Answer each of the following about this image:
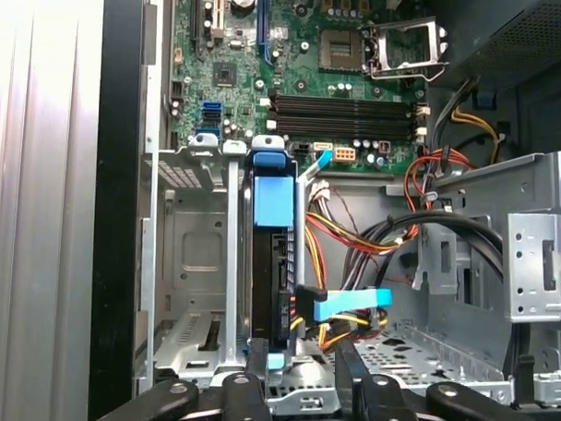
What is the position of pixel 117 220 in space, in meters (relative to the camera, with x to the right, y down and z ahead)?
(-0.075, 0.004, 0.166)

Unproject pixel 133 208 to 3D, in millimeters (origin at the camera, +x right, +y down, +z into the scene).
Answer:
(-68, -1, 167)

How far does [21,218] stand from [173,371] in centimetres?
24.4

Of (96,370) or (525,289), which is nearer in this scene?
(96,370)

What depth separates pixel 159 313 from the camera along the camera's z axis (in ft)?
0.976

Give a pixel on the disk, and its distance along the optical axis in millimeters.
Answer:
(268,267), 195 millimeters

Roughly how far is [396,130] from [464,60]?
0.081m

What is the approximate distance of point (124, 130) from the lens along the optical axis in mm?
169

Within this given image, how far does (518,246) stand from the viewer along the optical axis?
0.203 m

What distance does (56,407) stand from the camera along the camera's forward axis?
315 mm

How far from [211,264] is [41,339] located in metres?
0.165

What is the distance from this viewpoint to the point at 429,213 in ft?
0.942

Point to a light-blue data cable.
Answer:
(351, 303)

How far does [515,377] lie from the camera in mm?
194

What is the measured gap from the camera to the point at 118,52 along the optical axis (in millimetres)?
172

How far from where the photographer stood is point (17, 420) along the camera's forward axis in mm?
310

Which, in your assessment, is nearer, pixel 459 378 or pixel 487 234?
pixel 459 378

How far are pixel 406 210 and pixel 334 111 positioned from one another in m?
0.120

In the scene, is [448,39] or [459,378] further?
[448,39]
